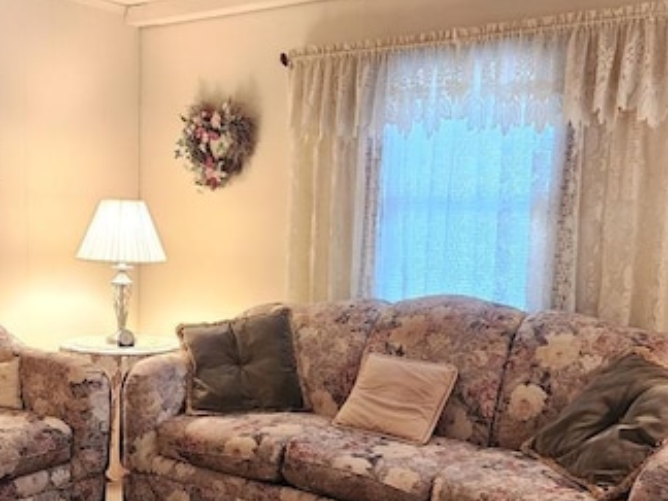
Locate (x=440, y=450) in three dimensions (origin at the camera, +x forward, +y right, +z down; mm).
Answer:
(3283, 390, 743)

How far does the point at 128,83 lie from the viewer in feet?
16.5

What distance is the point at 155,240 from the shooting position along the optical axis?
4417 millimetres

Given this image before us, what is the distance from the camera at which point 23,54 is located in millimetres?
4423

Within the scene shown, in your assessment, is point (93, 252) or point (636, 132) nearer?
point (636, 132)

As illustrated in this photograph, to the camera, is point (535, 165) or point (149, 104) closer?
point (535, 165)

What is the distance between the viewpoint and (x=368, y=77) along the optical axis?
167 inches

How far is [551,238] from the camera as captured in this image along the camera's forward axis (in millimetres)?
3796

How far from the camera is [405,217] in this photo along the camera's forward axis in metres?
4.20

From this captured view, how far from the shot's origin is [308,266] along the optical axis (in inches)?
178

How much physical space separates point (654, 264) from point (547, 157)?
0.61m

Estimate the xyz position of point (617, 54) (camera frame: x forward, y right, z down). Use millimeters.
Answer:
(3647, 1087, -751)

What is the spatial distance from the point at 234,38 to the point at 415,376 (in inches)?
85.9

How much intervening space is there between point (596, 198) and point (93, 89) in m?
2.70

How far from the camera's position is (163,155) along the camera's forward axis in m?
5.05

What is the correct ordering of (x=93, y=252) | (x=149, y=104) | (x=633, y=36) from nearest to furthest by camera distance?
(x=633, y=36)
(x=93, y=252)
(x=149, y=104)

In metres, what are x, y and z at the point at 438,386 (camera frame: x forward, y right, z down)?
(3.53, 0.41, 0.54)

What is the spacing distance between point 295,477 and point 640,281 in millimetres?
1586

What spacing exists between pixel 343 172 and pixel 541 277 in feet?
3.60

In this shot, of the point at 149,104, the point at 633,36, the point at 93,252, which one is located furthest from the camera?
the point at 149,104

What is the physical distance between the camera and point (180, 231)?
16.3 feet

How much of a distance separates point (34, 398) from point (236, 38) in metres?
2.22
